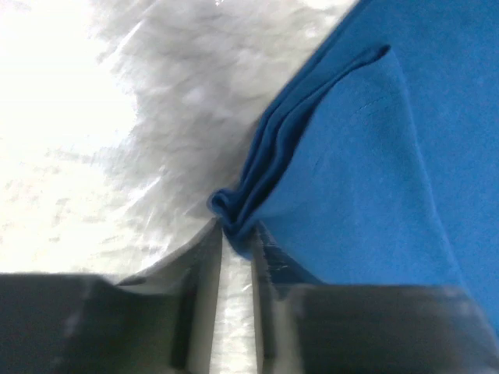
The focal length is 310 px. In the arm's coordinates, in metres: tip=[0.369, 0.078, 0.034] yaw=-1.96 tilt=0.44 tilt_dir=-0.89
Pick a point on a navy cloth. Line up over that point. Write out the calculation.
Navy cloth: pixel (369, 178)
Spot straight below the gripper: (230, 206)
Offset right in the image ~ 0.082 m
Offset up in the image ~ 0.009 m
Image right, in the arm's axes = (cos(yaw), sin(yaw)) = (cos(-1.96), sin(-1.96)) = (-0.379, -0.925)
Image up, in the arm's axes = (-sin(yaw), cos(yaw)) = (0.925, -0.379)
Move = offset right * image right + offset up * image up = 0.082 * (-0.379, -0.925) + 0.009 * (0.925, -0.379) = (-0.023, -0.079) m
New position = tip + move = (0.369, 0.078) + (-0.023, -0.079) = (0.346, -0.001) m
Distance to move = sqrt((-0.023)**2 + (-0.079)**2) = 0.082 m
Lined up to begin with (within 0.02 m)? 0.082 >= 0.02, so no
